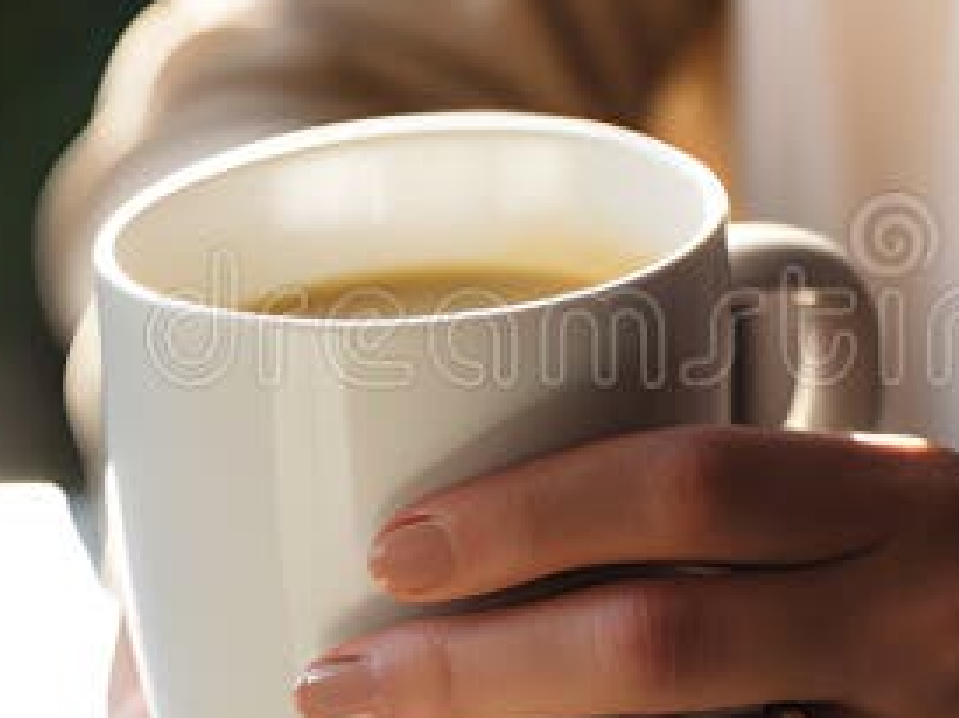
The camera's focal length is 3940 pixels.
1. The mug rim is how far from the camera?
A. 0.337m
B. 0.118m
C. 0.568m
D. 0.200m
C. 0.568m
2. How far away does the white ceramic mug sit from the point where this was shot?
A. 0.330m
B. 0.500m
B. 0.500m
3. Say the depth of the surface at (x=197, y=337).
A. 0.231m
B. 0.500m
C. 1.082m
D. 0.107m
B. 0.500m
